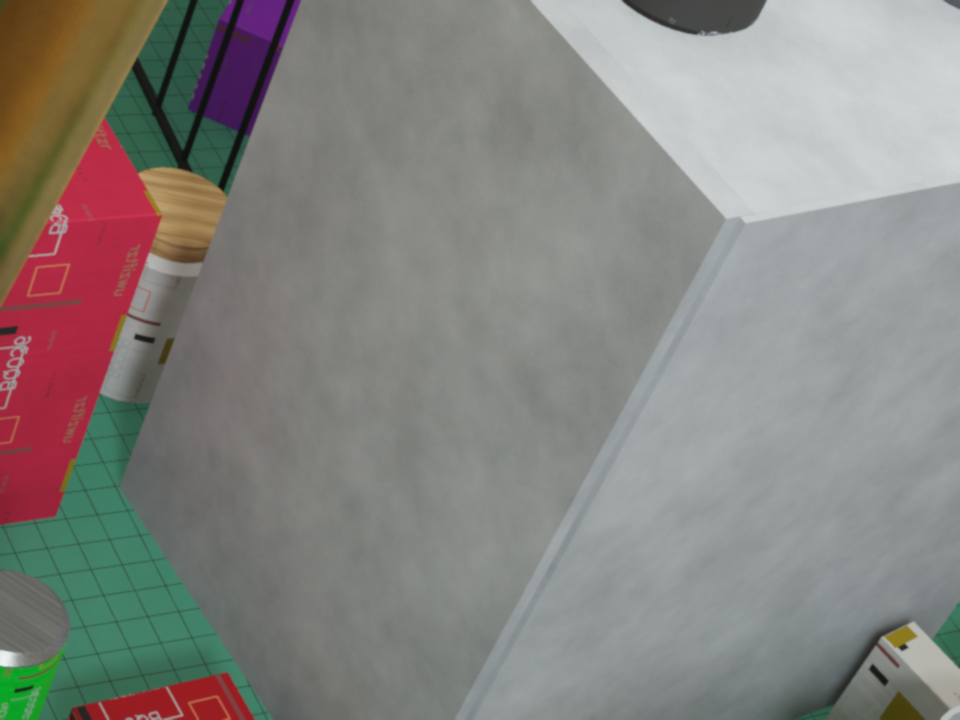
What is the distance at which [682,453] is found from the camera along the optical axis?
103.9cm

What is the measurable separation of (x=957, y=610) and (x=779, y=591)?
298 millimetres

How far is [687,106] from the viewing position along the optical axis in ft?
3.19

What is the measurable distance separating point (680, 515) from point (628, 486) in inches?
2.29

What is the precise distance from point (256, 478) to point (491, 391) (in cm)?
19.4

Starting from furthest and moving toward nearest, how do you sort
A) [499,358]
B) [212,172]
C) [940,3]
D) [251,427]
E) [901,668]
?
[212,172], [901,668], [251,427], [940,3], [499,358]

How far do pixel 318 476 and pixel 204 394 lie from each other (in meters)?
0.10

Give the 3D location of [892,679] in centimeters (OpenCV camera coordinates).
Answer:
(21.8, 16.9, 132.0)

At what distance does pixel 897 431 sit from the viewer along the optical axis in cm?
115.2

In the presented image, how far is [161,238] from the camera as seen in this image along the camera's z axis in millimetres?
1276

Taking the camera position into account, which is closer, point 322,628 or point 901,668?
point 322,628

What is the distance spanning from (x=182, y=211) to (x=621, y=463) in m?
0.37

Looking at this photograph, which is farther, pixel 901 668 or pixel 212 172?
pixel 212 172

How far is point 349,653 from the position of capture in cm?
116.6

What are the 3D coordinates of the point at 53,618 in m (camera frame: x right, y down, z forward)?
(-0.179, 0.109, 1.046)

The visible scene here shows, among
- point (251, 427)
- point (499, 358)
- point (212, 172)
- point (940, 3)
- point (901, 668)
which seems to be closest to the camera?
point (499, 358)

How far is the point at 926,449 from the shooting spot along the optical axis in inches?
46.76

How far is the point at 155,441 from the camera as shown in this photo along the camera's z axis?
1.27m

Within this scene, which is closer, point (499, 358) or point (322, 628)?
point (499, 358)

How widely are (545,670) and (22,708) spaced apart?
0.23 m

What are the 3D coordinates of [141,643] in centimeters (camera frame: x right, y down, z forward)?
(-16.8, 14.0, 123.3)

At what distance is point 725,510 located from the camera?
110.6 centimetres

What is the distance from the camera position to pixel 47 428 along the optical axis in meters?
1.22
